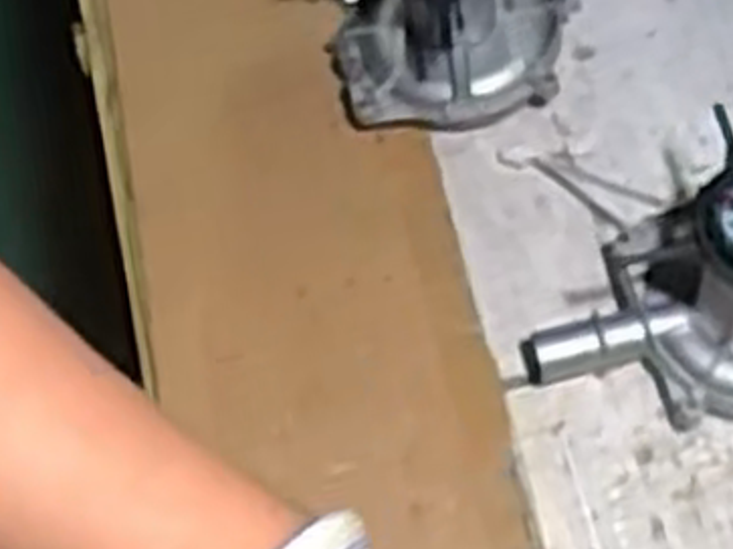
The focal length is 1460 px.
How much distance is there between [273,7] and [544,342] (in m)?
0.259

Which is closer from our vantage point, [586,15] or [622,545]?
[622,545]

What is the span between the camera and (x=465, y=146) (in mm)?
742

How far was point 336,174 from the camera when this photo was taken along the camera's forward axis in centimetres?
74.1

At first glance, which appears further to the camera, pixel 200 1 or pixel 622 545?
pixel 200 1

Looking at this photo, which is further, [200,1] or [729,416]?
[200,1]

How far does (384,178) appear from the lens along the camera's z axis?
739 mm

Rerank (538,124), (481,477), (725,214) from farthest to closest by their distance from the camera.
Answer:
1. (538,124)
2. (481,477)
3. (725,214)

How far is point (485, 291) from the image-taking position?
70.3 centimetres

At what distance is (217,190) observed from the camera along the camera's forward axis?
0.747m

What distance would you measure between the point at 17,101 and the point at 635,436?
102.3cm

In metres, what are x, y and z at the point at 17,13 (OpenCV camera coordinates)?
(-0.352, -0.266, 1.514)

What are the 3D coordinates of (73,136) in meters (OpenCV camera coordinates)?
(-0.295, -0.141, 1.510)

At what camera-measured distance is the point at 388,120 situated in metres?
0.736

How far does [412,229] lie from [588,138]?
4.01 inches

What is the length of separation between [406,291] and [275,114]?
130 mm

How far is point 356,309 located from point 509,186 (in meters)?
0.100

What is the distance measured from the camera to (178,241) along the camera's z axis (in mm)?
736

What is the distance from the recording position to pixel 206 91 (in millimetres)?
776

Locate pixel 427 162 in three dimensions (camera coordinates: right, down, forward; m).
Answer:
(0.031, -0.057, 0.741)

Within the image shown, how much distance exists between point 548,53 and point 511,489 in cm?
21.9

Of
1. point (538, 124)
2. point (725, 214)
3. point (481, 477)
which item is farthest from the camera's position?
point (538, 124)

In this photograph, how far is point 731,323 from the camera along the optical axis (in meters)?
0.644
